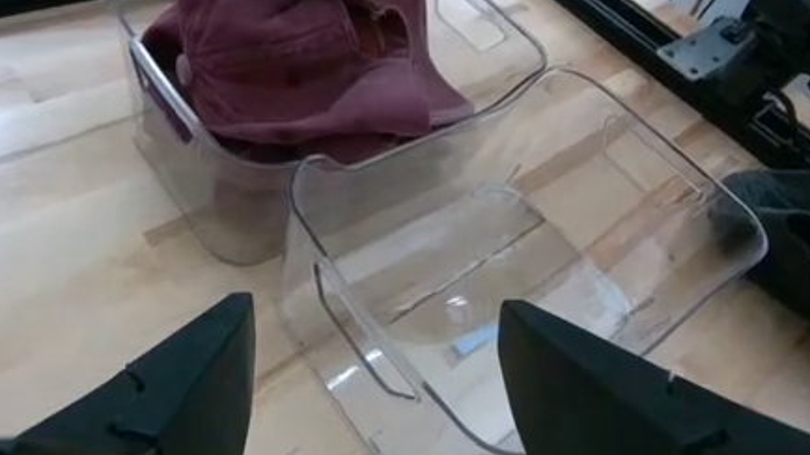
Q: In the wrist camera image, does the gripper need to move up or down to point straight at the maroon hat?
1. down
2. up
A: 2
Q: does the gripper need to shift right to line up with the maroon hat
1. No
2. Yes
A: 1
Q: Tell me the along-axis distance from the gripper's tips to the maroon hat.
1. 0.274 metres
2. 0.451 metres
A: 1
